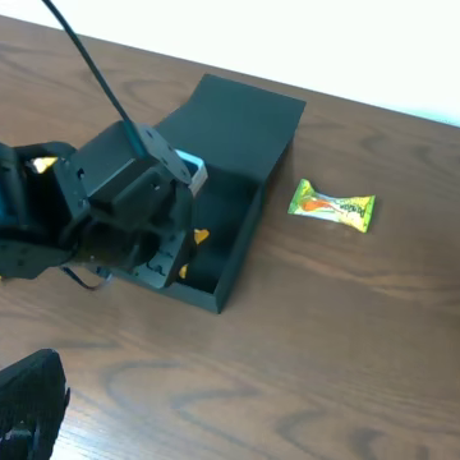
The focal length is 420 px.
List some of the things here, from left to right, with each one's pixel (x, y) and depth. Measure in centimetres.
1. black box: [240, 132]; 68.6 cm
2. green snack packet: [357, 212]; 62.4 cm

